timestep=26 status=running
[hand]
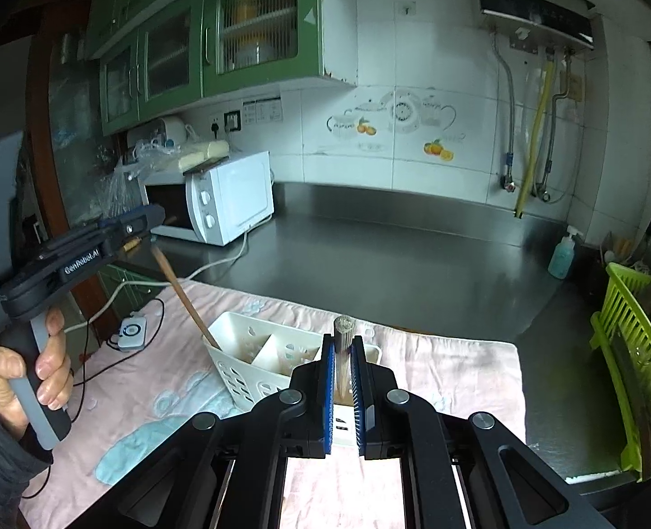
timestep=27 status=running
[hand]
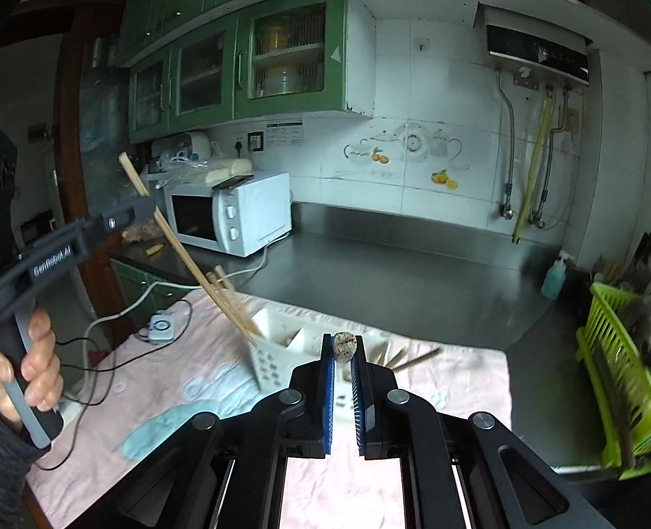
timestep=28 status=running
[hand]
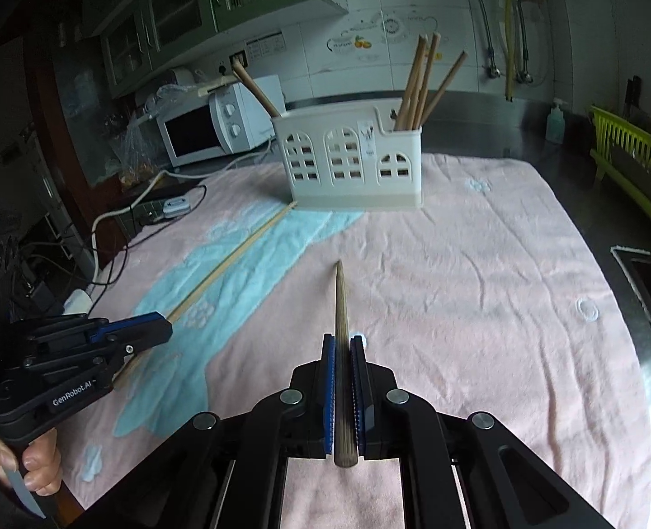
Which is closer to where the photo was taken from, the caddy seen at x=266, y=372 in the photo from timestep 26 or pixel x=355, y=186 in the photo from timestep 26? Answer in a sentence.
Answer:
The nearer to the camera, of the caddy seen at x=266, y=372 in the photo from timestep 26 and pixel x=355, y=186 in the photo from timestep 26, is the caddy seen at x=266, y=372 in the photo from timestep 26.
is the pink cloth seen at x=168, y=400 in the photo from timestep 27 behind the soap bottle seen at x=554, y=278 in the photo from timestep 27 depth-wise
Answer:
No
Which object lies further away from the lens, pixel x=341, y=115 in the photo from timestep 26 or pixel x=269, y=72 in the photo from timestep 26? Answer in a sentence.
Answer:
Between pixel x=341, y=115 in the photo from timestep 26 and pixel x=269, y=72 in the photo from timestep 26, the more distant from the lens is pixel x=341, y=115 in the photo from timestep 26.
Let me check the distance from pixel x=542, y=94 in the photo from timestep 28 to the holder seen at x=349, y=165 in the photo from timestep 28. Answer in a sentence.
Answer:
The vector from pixel x=542, y=94 in the photo from timestep 28 to the holder seen at x=349, y=165 in the photo from timestep 28 has a length of 991 mm.
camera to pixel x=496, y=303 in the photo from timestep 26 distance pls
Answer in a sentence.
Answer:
Pixel x=496, y=303 in the photo from timestep 26 appears at a camera distance of 560 mm.
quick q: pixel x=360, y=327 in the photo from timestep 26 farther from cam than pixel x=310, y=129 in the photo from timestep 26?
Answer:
No
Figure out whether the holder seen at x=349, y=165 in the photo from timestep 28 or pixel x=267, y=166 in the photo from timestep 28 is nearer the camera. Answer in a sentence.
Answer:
Comparing how far pixel x=267, y=166 in the photo from timestep 28 and the holder seen at x=349, y=165 in the photo from timestep 28 are from the camera, the nearer is the holder seen at x=349, y=165 in the photo from timestep 28.
